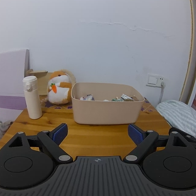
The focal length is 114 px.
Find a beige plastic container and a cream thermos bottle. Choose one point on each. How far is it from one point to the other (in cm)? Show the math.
Beige plastic container: pixel (107, 111), depth ≈ 41.3 cm
Cream thermos bottle: pixel (31, 97), depth ≈ 39.5 cm
Difference across the image ≈ 30.1 cm
Depth difference = 41.3 - 39.5 = 1.8 cm
Straight-line distance = √(difference across the image² + depth difference²) = √(30.1² + 1.8²) = 30.2 cm
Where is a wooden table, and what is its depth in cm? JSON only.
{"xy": [98, 135], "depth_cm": 40.4}
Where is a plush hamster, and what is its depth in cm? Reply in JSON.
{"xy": [59, 89], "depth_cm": 52.0}
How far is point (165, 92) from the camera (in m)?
0.778
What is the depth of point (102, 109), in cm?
40.8
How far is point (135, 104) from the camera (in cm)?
41.3
